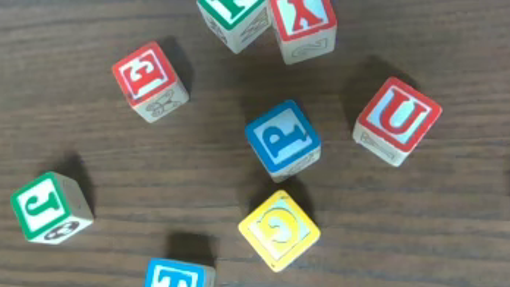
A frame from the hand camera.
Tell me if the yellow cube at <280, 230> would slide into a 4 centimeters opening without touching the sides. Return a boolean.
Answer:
true
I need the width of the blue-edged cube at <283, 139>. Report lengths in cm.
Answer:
Just about 3.0 centimeters.
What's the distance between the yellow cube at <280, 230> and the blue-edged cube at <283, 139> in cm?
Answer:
4.6 centimeters
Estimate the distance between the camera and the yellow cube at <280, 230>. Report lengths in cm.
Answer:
Estimated at 23.4 centimeters.
